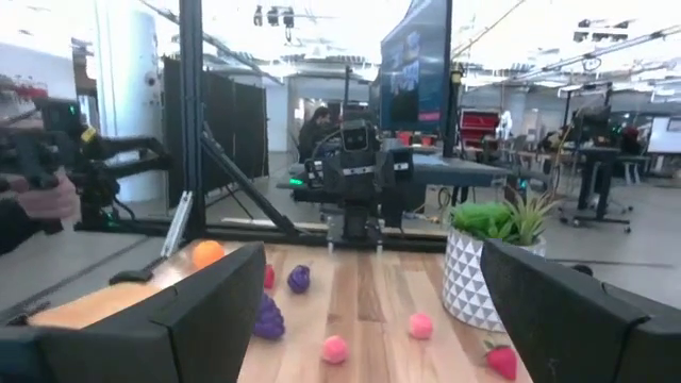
Aiming the tool tip at the white plant pot at (466, 301) without moving forward requires seven inches to the right and ten inches down.
Only counting the approach direction, the white plant pot at (466, 301) is forward of the fingertip plane by twelve inches.
To be level with the red strawberry at (502, 360), the gripper must still advance eight inches.
